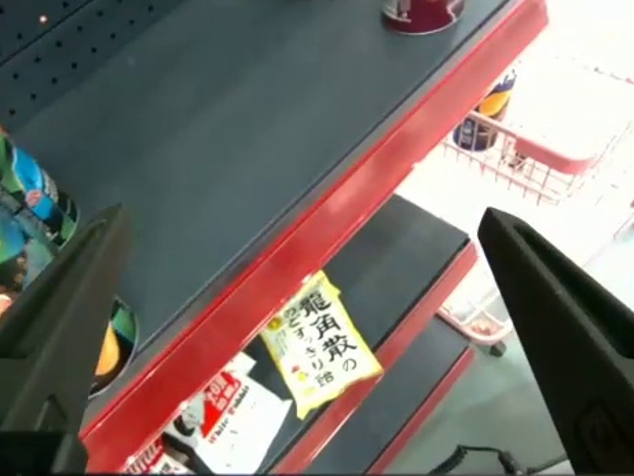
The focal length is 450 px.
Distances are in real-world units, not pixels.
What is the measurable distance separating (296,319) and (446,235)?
0.280 metres

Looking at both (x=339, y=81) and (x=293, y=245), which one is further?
(x=339, y=81)

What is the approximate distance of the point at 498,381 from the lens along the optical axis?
110.9 centimetres

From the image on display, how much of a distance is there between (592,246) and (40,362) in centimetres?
130.8

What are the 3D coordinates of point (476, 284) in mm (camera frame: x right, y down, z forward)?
(397, 117, 1184)

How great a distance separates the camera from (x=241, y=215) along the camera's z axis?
0.969ft

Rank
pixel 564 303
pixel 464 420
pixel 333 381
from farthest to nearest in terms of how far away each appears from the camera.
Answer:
pixel 464 420
pixel 333 381
pixel 564 303

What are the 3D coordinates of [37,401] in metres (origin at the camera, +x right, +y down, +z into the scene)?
(-0.047, 0.028, 0.072)

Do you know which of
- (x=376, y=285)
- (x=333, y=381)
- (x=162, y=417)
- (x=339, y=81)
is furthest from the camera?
(x=376, y=285)

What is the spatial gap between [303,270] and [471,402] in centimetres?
93.8

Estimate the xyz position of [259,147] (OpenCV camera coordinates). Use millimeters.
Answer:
(-43, -65, 330)

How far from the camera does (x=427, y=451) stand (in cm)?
104.5

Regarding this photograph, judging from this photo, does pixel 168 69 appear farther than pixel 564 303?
Yes

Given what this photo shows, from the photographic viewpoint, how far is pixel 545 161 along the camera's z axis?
0.558 m

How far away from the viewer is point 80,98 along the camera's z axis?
1.386ft

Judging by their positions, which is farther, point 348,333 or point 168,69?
point 348,333

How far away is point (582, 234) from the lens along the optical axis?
1217mm

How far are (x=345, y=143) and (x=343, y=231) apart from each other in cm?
6.1

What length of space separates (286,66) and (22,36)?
24.5cm

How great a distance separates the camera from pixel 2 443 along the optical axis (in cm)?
6.0

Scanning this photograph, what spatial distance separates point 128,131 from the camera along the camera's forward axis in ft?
1.231

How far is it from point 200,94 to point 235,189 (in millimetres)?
125

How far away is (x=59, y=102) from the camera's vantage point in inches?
16.76
